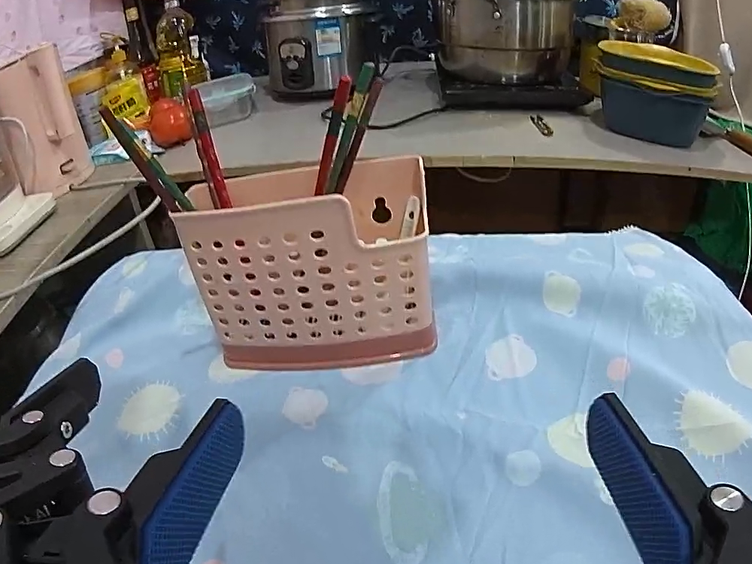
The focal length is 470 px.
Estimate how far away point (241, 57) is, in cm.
113.7
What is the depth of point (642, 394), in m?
0.314
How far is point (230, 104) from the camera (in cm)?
80.4
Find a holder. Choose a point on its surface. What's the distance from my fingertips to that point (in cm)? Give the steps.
Where the fingertips would meet: pixel (421, 408), depth ≈ 12.9 cm
Holder: pixel (299, 287), depth ≈ 33.4 cm
Ahead = object depth − fingertip depth = 33.4 − 12.9 = 20.5 cm
Right of the fingertips ≈ -8.8 cm
Down from the fingertips ≈ -3.0 cm
Total distance = √(ahead² + right² + down²) = √(20.5² + (-8.8)² + (-3.0)²) = 22.5 cm
